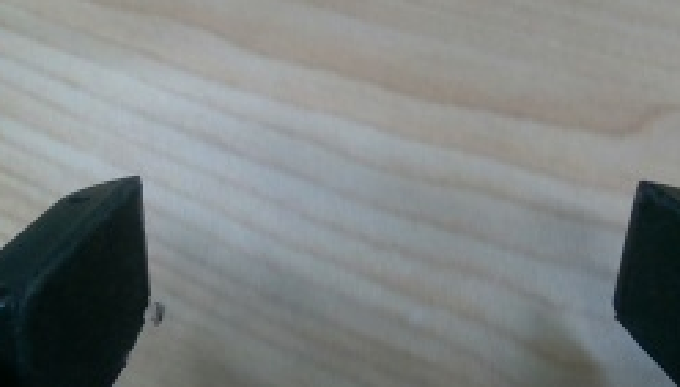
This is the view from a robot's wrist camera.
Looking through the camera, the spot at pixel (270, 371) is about 109 millimetres away.
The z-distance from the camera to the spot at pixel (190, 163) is 131 millimetres.
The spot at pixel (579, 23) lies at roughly 149 millimetres from the camera.
